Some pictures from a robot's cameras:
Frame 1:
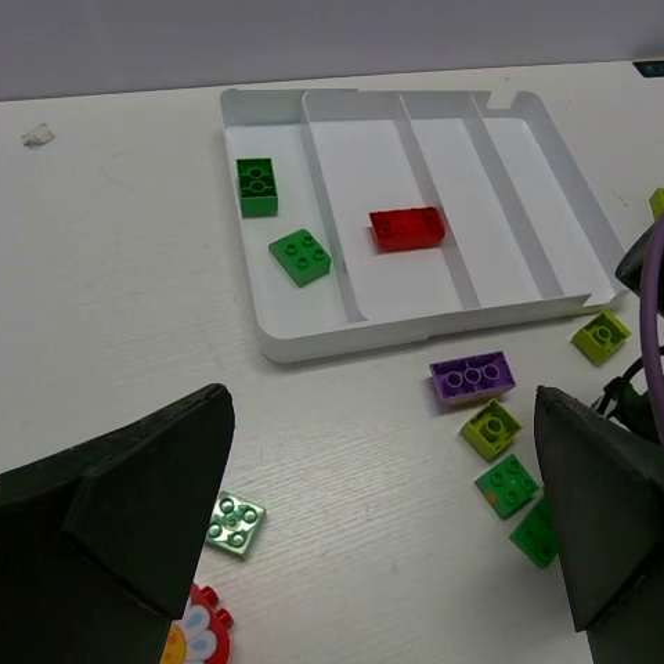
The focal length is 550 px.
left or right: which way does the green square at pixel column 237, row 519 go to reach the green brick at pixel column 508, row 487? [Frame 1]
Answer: Right.
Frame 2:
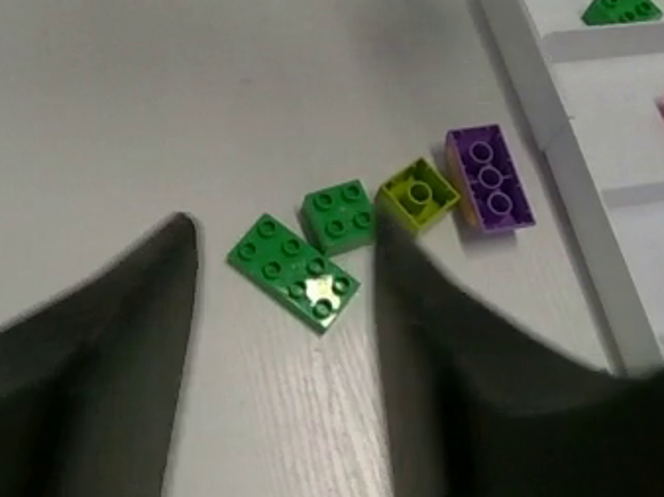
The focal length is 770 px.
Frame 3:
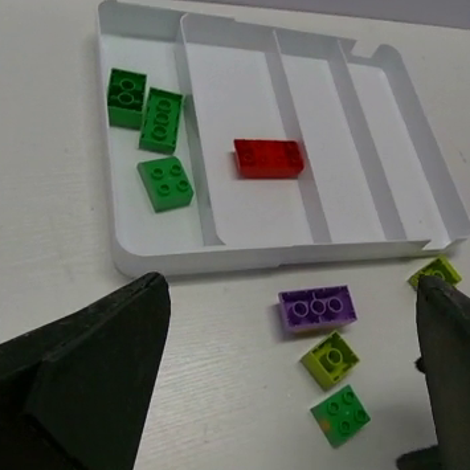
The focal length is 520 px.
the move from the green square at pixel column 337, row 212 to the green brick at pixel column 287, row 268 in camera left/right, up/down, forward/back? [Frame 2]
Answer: Left: 2.6 centimeters, then down: 2.8 centimeters, then back: 0.9 centimeters.
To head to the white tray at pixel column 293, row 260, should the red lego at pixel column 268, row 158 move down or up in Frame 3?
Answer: Down.
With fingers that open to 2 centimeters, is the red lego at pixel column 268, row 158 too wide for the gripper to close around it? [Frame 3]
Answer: Yes.
